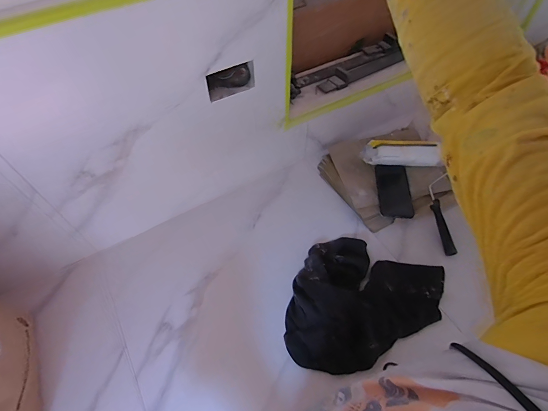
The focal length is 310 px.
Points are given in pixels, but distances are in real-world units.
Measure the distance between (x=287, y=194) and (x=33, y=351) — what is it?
26.64 inches

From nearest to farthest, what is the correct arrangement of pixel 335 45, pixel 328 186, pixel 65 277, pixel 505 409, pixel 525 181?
pixel 505 409
pixel 525 181
pixel 65 277
pixel 328 186
pixel 335 45

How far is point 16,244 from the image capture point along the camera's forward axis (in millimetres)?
621

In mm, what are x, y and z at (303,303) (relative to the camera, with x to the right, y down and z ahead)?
(60, 201, 635)

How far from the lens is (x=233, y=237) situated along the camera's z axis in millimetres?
887

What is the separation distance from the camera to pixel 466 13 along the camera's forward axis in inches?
10.68

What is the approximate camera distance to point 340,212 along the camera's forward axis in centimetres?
86.0

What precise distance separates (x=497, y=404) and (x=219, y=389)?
534 mm

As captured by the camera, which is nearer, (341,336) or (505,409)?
(505,409)

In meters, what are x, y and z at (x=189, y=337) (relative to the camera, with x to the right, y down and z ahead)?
(-0.178, 0.279, 0.651)

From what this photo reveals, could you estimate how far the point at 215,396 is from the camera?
58.9cm

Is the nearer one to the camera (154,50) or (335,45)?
(154,50)

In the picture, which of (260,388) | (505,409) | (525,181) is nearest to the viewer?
(505,409)

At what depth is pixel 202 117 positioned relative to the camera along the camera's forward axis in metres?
0.837

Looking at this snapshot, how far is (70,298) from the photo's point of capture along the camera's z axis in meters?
0.695

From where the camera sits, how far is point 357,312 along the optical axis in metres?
0.616

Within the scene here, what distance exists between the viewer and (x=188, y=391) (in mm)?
593

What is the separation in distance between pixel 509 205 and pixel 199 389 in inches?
23.61

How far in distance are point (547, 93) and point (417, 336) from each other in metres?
0.542

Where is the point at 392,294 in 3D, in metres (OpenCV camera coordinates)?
(0.256, 0.193, 0.676)

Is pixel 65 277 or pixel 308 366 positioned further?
pixel 65 277

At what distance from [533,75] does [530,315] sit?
19.7cm

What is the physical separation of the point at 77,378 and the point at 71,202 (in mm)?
356
